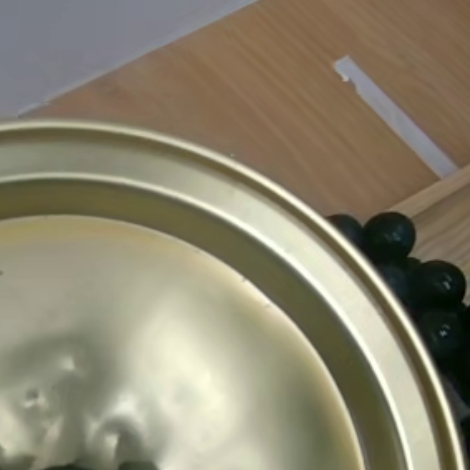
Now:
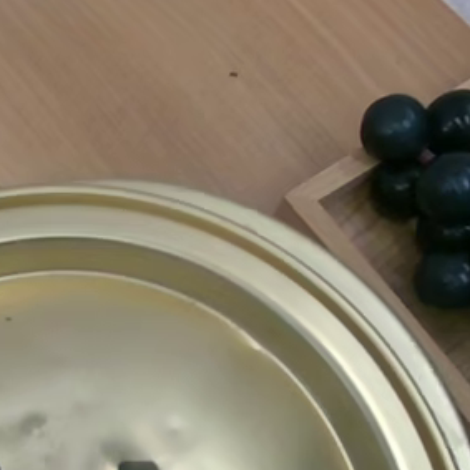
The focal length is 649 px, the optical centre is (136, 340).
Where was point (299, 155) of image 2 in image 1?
hidden
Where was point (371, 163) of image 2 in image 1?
hidden
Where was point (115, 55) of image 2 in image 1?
hidden
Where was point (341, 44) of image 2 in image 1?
[307, 162]
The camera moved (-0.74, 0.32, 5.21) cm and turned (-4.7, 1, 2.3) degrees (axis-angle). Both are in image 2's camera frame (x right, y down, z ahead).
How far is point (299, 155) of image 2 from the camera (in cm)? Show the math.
Match in image 1: hidden, so can't triangulate
Estimated depth ≈ 24.3 cm
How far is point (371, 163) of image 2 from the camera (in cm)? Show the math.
Match in image 1: hidden, so can't triangulate
Estimated depth ≈ 21.3 cm
